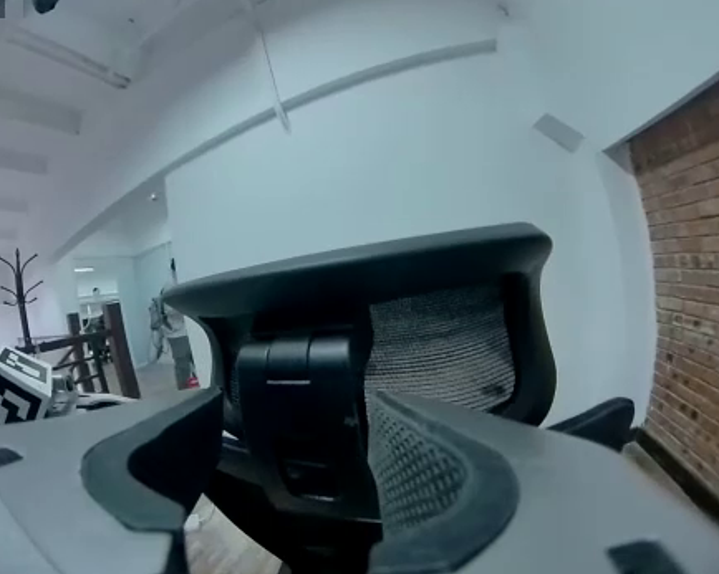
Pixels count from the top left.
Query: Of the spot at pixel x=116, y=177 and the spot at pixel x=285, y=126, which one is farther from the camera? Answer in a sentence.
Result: The spot at pixel x=116, y=177 is more distant.
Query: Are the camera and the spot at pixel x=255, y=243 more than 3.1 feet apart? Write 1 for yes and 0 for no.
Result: 1
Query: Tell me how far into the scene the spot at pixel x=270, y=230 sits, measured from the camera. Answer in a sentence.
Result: The spot at pixel x=270, y=230 sits about 4.2 feet away.
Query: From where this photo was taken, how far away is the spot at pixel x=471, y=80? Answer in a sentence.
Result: It's roughly 3.4 feet from the lens.
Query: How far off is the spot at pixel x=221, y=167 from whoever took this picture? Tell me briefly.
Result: Roughly 4.2 feet.
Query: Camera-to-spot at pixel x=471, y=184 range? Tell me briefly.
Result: About 3.7 feet from the camera.
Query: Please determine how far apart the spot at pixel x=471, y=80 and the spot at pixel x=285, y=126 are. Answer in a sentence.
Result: My estimate is 3.4 feet.
